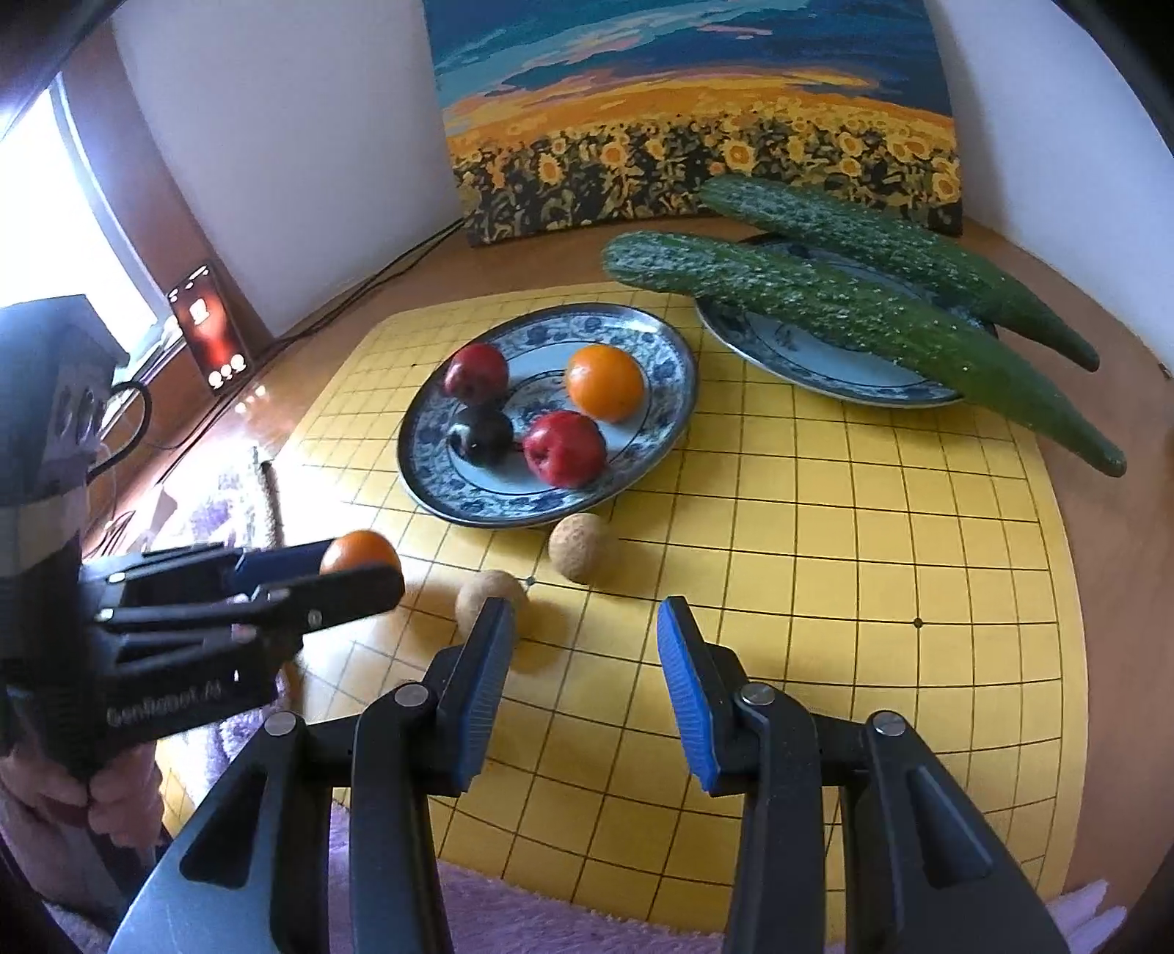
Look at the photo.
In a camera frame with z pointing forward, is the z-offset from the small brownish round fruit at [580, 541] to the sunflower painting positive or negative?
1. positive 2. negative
1

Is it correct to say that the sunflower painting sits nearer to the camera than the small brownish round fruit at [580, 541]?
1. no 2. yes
1

